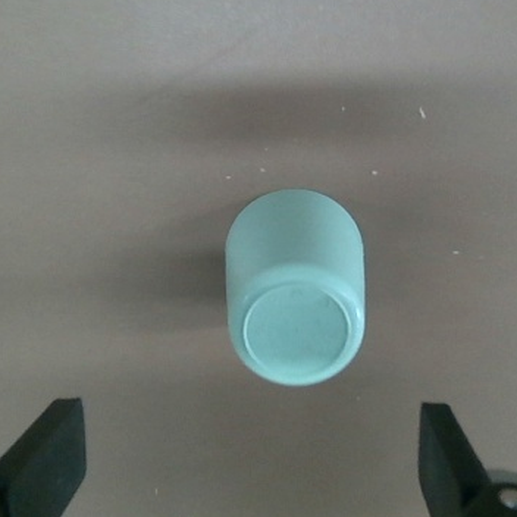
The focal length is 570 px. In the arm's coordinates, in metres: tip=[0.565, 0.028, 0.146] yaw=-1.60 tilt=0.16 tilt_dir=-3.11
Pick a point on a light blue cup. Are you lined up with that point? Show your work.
Light blue cup: pixel (294, 240)
Spot straight below the gripper: (265, 312)
Error right in the picture ≈ 0.012 m
Error up in the picture ≈ 0.020 m
Picture right, in the arm's axes = (cos(yaw), sin(yaw)) = (cos(-1.60), sin(-1.60)) = (-0.029, -1.000)
Picture up, in the arm's axes = (-sin(yaw), cos(yaw)) = (1.000, -0.029)
Move = error right × picture right + error up × picture up = 0.012 × (-0.029, -1.000) + 0.020 × (1.000, -0.029) = (0.020, -0.013) m
Goal = tip + move = (0.565, 0.028) + (0.020, -0.013) = (0.585, 0.015) m
Length of the move = √(0.020² + (-0.013)²) = 0.024 m
Lined up (within 0.02 m)? 0.024 ≥ 0.02, so no
